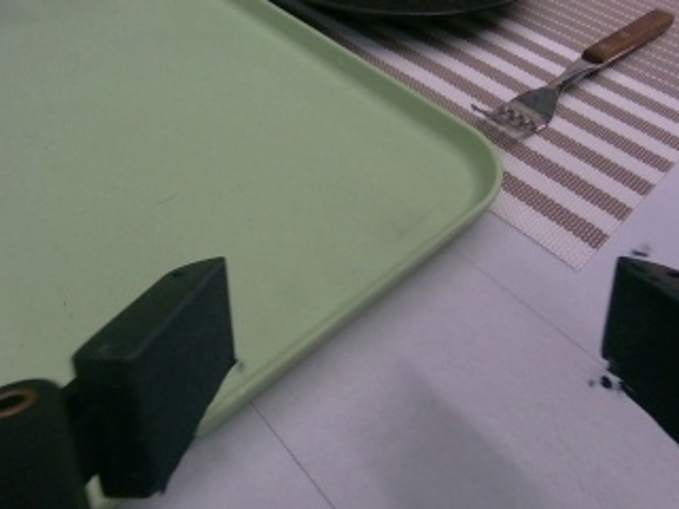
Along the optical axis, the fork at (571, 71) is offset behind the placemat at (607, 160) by 43 mm.
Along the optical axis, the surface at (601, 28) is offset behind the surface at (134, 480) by 231 mm.
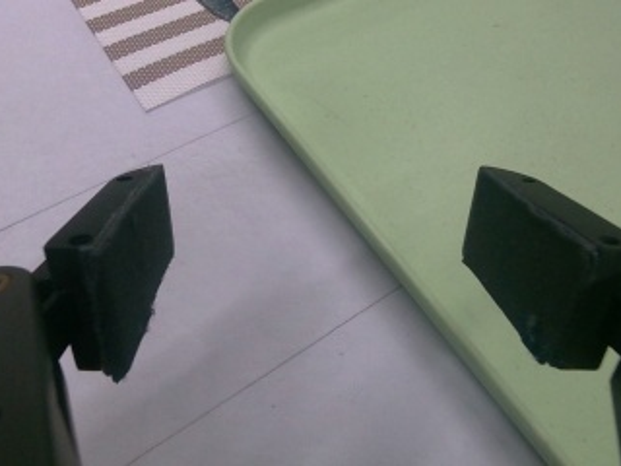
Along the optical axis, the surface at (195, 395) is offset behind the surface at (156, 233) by 25 mm.
